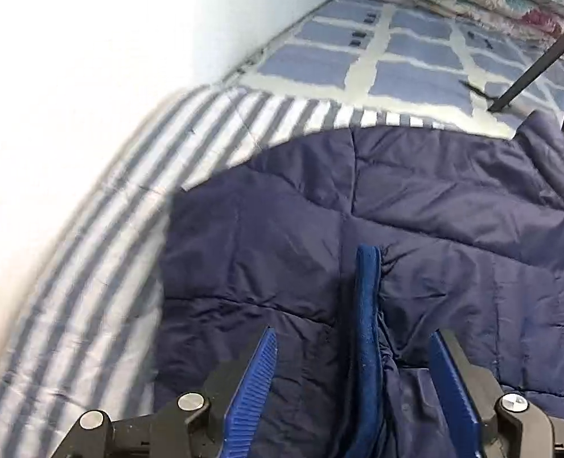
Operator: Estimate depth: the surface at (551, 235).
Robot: about 189 millimeters
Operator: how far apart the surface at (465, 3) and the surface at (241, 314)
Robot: about 883 millimeters
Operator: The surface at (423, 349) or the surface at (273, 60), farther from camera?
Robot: the surface at (273, 60)
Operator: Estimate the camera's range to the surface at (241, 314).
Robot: about 148 millimeters
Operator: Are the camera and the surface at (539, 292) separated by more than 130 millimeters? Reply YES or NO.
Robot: YES
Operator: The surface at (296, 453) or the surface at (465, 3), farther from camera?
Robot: the surface at (465, 3)
